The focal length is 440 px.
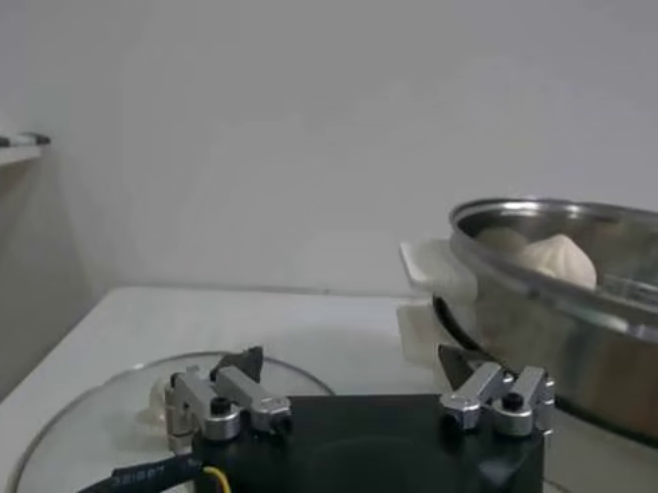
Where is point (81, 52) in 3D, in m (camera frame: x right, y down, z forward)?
(-0.330, -0.257, 0.583)

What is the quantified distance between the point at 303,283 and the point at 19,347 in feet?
1.580

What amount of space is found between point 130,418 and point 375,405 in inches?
13.21

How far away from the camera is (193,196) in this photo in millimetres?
654

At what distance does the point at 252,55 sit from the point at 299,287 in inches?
13.72

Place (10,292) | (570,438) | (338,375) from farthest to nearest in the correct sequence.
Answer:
(10,292)
(338,375)
(570,438)

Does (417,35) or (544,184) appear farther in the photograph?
(544,184)

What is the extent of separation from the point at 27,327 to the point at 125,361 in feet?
1.079

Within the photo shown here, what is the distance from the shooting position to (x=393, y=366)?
533 millimetres

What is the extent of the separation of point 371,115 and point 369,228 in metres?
0.168

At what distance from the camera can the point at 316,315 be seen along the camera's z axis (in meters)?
0.639

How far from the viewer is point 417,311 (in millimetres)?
372

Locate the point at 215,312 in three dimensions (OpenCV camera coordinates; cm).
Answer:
(-16.2, 9.4, 62.4)

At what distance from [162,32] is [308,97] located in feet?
0.684

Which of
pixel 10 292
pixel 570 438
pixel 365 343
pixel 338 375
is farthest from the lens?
pixel 10 292

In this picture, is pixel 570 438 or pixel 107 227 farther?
pixel 107 227

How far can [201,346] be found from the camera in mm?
542

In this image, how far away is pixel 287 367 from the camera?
0.513 m

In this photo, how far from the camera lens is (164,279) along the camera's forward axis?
69.5 centimetres

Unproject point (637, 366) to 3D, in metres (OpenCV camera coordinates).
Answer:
(0.155, 0.060, 0.218)

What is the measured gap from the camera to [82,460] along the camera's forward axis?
1.207ft

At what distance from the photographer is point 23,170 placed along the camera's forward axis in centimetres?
62.7

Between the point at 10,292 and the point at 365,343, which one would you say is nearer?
the point at 365,343
